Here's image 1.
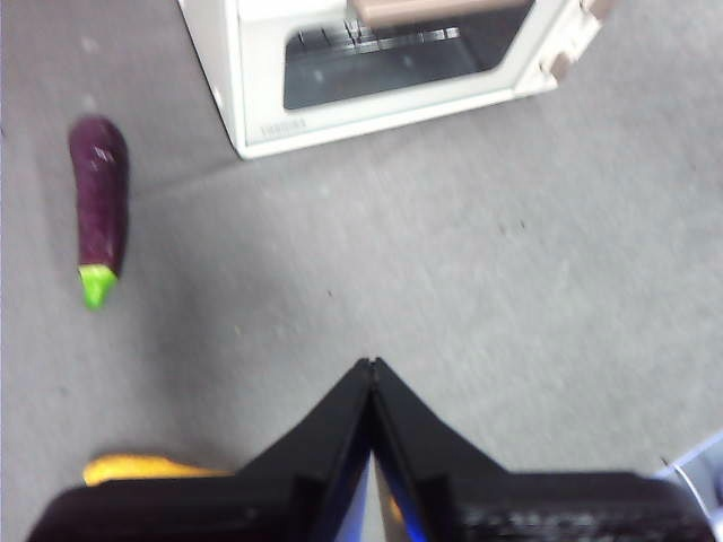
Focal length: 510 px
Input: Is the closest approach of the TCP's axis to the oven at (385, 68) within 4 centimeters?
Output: no
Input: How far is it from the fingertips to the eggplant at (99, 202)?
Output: 38.6 centimeters
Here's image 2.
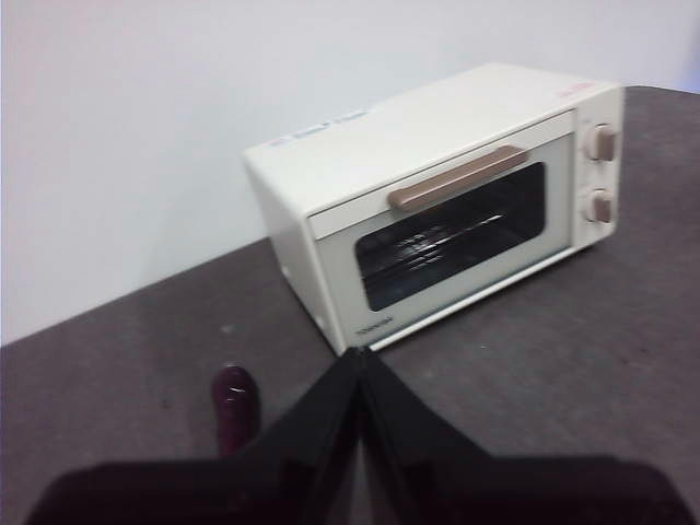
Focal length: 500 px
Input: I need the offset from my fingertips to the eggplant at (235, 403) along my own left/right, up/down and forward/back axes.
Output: left 12.2 centimeters / down 23.0 centimeters / forward 30.7 centimeters
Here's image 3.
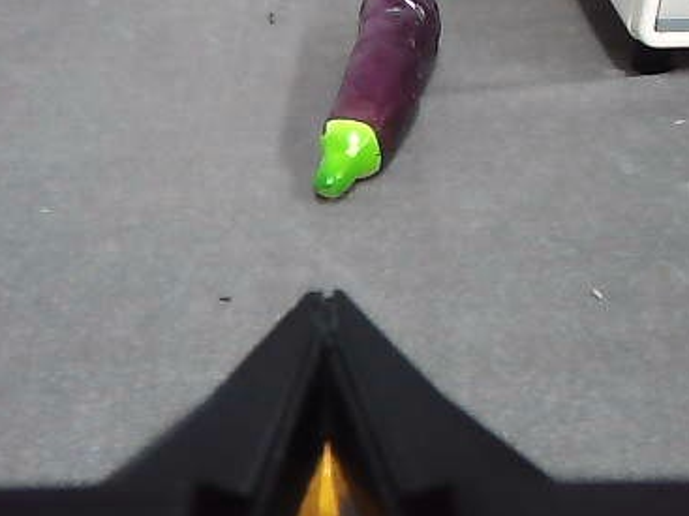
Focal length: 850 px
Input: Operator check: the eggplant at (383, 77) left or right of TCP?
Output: right
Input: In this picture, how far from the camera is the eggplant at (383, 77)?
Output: 38.7 centimeters
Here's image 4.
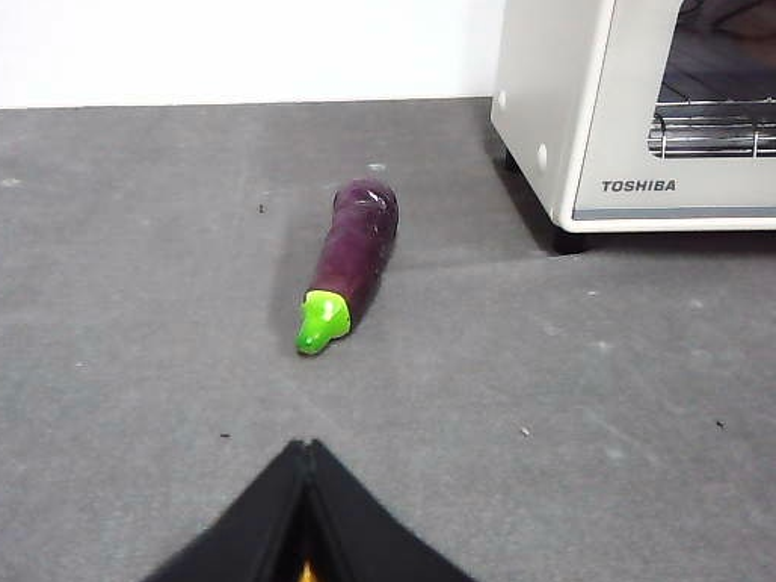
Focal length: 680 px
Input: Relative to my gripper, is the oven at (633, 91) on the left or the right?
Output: right
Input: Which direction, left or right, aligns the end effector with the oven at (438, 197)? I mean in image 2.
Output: right
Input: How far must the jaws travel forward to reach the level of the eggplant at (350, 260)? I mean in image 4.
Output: 26.5 centimeters
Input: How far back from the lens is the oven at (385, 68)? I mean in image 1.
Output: 47.4 centimeters
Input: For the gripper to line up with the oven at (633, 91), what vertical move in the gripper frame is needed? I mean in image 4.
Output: up 5.9 centimeters
